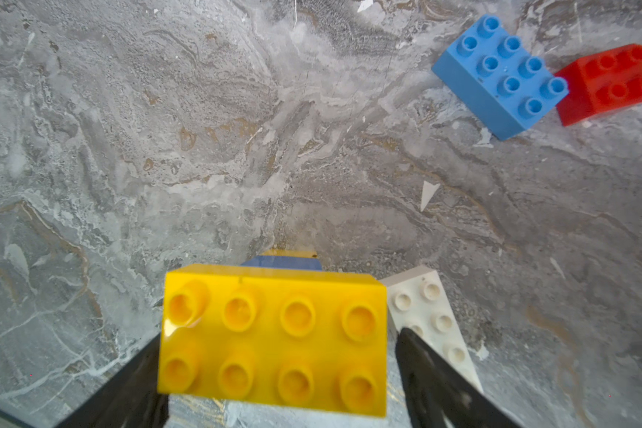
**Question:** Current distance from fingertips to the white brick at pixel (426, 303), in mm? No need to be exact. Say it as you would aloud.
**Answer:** Eighty-six millimetres

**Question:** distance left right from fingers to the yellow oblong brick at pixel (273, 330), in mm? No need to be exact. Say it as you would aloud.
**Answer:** Four millimetres left

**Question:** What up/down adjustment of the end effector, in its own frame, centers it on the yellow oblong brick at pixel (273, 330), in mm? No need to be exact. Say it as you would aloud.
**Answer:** Thirty-two millimetres up

